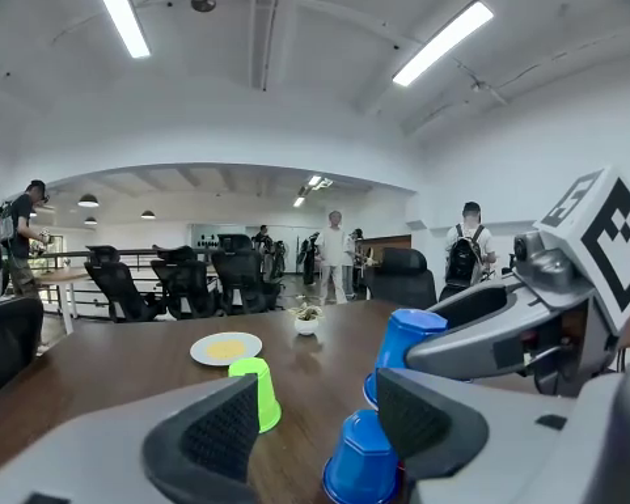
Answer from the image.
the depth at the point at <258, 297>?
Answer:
181 cm
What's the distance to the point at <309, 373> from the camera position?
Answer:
31 cm
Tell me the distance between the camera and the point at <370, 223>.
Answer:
480 cm
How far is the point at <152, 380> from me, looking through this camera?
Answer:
24 cm
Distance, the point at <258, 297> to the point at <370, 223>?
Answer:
373 cm
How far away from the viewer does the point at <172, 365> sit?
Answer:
29 cm
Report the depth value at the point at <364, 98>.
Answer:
259 cm
